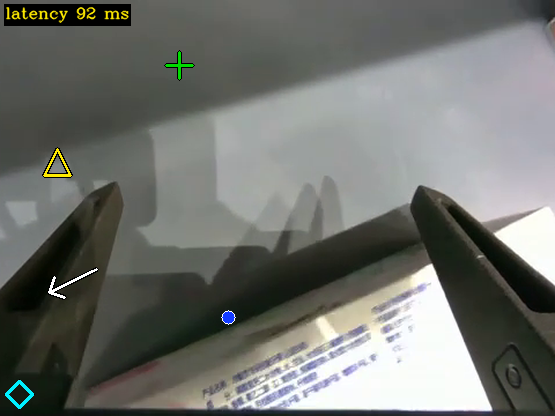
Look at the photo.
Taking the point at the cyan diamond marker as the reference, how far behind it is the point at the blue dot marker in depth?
3.9 inches

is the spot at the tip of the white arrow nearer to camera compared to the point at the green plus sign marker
yes

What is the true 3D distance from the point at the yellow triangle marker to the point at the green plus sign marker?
2.9 inches

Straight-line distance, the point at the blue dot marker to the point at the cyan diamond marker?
4.0 inches

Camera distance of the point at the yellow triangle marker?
6.0 inches

